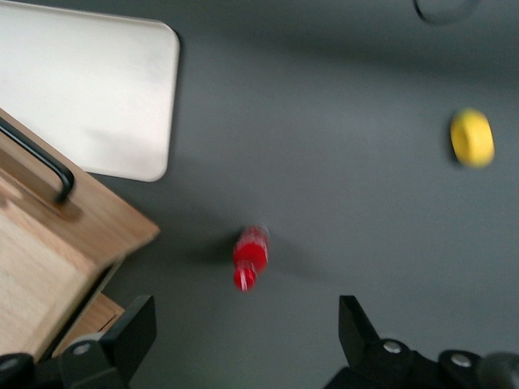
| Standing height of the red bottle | 19.2 cm. |
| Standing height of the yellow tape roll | 5.6 cm. |
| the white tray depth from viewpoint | 54.5 cm. |
